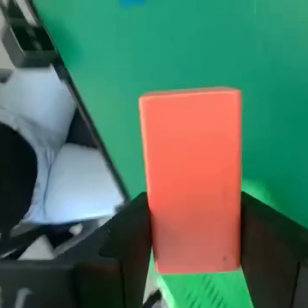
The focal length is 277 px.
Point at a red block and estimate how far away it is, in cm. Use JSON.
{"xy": [191, 179], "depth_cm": 8.6}
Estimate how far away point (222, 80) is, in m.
0.217
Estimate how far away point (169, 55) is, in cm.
23.8
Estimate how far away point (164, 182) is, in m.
0.086
